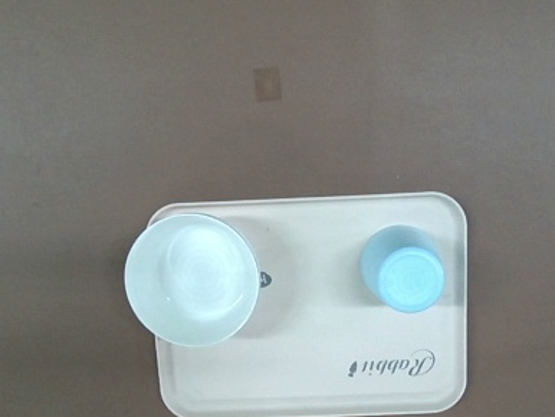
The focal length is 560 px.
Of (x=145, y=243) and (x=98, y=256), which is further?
(x=98, y=256)

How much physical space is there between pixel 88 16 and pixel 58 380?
0.359 meters

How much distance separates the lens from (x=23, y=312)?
57.0 centimetres

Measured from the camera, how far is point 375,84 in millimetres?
527

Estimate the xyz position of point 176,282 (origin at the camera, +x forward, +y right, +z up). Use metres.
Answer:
(0.535, -0.096, -0.071)

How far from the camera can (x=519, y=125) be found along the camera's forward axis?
519 mm

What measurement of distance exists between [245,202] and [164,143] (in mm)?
95

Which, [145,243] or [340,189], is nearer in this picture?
[145,243]

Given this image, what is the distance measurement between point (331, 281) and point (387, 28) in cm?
24.1

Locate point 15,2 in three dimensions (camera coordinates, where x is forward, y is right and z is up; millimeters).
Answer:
(549, -242, 189)

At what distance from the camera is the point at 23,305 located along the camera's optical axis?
0.569 meters

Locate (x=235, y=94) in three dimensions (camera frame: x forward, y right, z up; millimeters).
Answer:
(538, -39, 106)

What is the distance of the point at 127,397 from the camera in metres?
0.568

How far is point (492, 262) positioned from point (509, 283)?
0.028 meters

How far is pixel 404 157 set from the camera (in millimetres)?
530

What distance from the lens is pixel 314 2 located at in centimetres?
52.7

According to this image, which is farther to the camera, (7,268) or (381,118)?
(7,268)

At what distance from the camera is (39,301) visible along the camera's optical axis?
568mm

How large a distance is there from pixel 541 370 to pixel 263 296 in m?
0.289

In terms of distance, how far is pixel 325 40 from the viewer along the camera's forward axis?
1.732 feet

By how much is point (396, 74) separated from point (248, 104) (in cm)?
14.0
